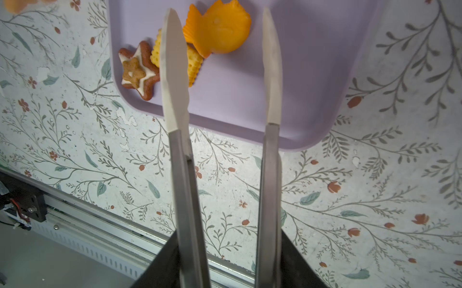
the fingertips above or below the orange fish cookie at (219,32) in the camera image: Below.
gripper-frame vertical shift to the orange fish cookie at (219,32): Up by 4.1 inches.
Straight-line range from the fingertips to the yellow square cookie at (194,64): 5.2 inches.
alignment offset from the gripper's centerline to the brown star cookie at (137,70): Left by 3.6 inches, then up by 3.0 inches.
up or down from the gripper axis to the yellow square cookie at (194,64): Up.
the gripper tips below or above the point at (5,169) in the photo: Below.
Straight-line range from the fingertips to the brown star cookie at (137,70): 6.3 inches.
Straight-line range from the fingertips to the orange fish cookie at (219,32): 5.4 inches.
